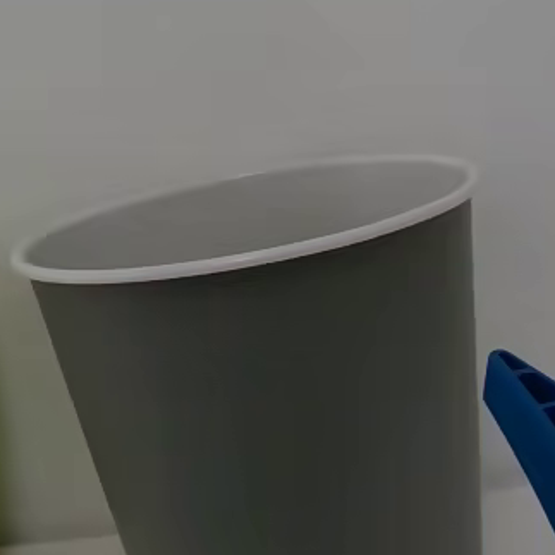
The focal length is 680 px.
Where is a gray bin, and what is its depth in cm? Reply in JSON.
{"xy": [274, 421], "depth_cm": 23.4}
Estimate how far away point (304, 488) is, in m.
0.241
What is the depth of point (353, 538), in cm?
24.8
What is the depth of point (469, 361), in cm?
27.8
